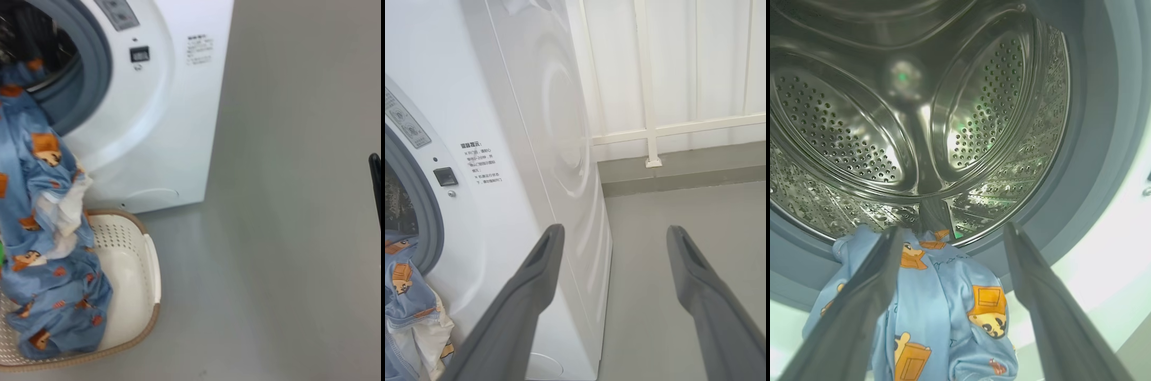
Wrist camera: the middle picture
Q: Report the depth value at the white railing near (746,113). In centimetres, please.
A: 86.7 centimetres
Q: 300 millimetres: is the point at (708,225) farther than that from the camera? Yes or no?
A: Yes
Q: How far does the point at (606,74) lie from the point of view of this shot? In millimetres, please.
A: 885 millimetres
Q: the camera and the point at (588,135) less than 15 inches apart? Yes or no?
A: No
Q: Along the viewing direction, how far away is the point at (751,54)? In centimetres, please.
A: 76.8 centimetres
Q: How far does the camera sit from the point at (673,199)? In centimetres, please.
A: 89.7 centimetres
